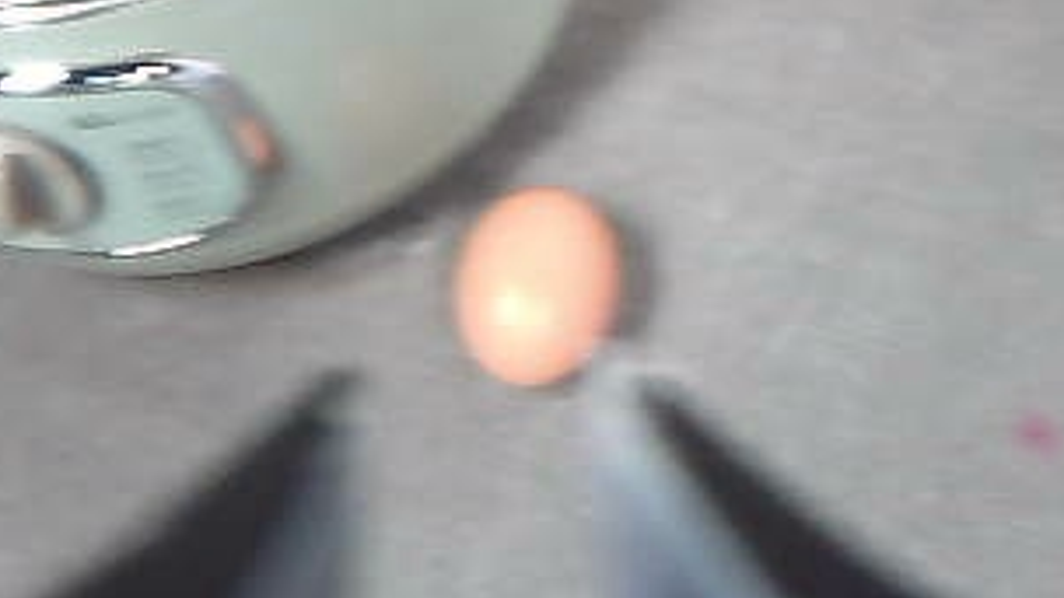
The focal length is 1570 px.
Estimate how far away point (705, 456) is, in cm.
11.0
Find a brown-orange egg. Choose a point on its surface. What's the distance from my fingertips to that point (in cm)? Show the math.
Where the fingertips would meet: pixel (506, 400), depth ≈ 13.4 cm
Brown-orange egg: pixel (537, 267), depth ≈ 42.2 cm
Forward = object depth − fingertip depth = 42.2 − 13.4 = 28.8 cm
Right of the fingertips ≈ 0.8 cm
Down from the fingertips ≈ 2.0 cm
Total distance = √(forward² + right² + down²) = √(28.8² + 0.8² + 2.0²) = 28.9 cm
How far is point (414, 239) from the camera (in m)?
0.476
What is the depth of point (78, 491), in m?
0.444
